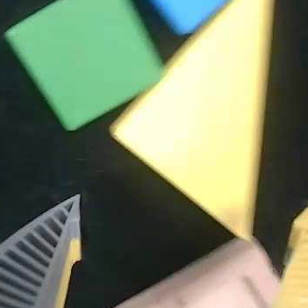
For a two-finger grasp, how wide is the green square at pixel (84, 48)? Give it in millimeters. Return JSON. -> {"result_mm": 39}
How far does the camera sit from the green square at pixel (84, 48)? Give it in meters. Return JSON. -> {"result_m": 0.121}
